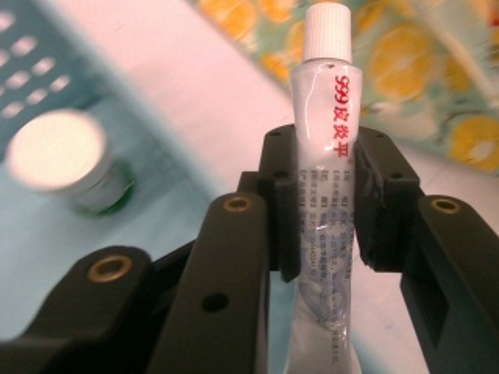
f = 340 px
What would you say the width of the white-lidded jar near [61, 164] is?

0.040 m.

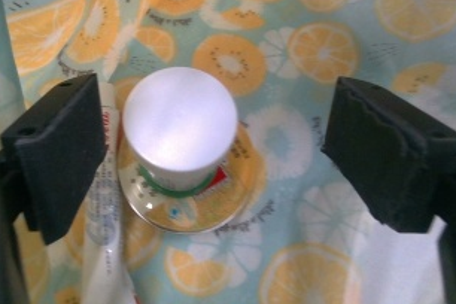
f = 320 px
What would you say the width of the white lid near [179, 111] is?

0.040 m.

